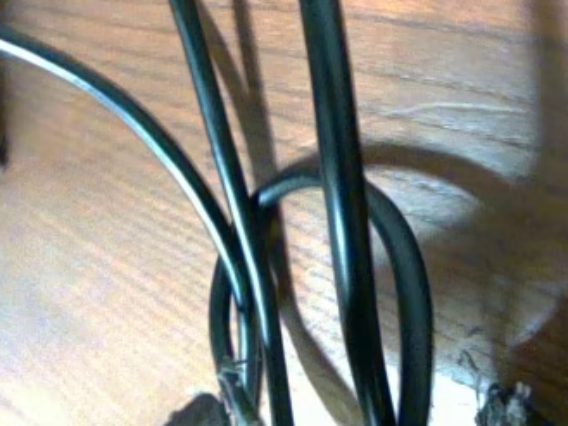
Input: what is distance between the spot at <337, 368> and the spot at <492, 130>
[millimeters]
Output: Roughly 60mm.
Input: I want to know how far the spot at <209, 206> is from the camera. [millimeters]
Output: Somewhere near 122mm.
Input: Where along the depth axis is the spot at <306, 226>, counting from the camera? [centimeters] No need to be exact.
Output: I'd estimate 11cm.
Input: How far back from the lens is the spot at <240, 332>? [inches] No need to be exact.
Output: The spot at <240, 332> sits about 5in away.
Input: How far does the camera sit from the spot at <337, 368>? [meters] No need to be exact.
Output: Somewhere near 0.12m.
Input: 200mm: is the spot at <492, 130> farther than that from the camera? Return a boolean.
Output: False
